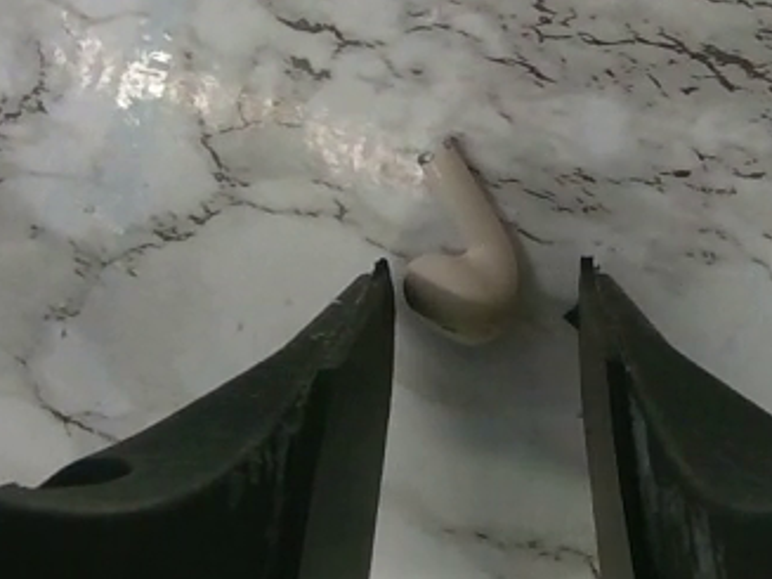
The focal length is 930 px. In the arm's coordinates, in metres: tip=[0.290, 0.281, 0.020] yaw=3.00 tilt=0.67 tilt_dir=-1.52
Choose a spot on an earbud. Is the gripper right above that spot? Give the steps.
Earbud: at (461, 291)
Spot straight below the gripper: (489, 292)
Error right in the image ≈ -0.004 m
Error up in the image ≈ 0.000 m
Image right, in the arm's axes = (cos(yaw), sin(yaw)) = (cos(3.00), sin(3.00)) = (-0.990, 0.141)
Image up, in the arm's axes = (-sin(yaw), cos(yaw)) = (-0.141, -0.990)
Move = error right × image right + error up × image up = -0.004 × (-0.990, 0.141) + 0.000 × (-0.141, -0.990) = (0.004, -0.001) m
New position = tip + move = (0.290, 0.281) + (0.004, -0.001) = (0.294, 0.280) m
Length of the move = √(0.004² + (-0.001)²) = 0.004 m
Lined up (within 0.02 m)? 0.004 < 0.02, so yes
